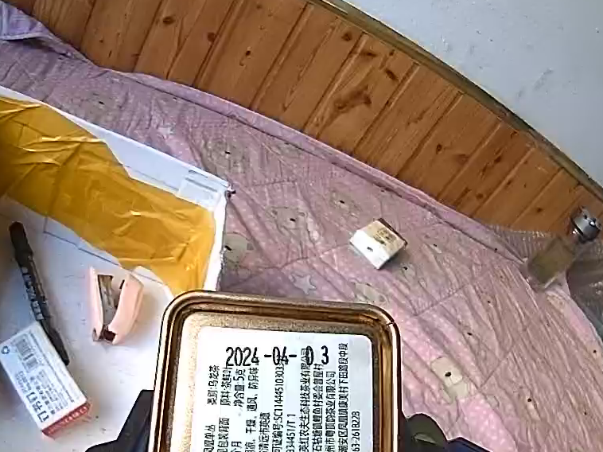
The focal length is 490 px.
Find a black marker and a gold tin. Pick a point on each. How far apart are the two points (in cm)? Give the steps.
Black marker: pixel (39, 292), depth ≈ 34.0 cm
Gold tin: pixel (278, 411), depth ≈ 8.7 cm
Difference in the image plane ≈ 17.2 cm
Depth difference = 34.0 − 8.7 = 25.3 cm
Straight-line distance = √(difference in the image plane² + depth difference²) = √(17.2² + 25.3²) = 30.6 cm
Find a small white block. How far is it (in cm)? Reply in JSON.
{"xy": [379, 244], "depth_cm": 60.8}
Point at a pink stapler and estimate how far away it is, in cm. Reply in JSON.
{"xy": [116, 305], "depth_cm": 36.2}
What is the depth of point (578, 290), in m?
0.94
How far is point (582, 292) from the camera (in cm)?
95.1
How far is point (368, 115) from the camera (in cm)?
72.5
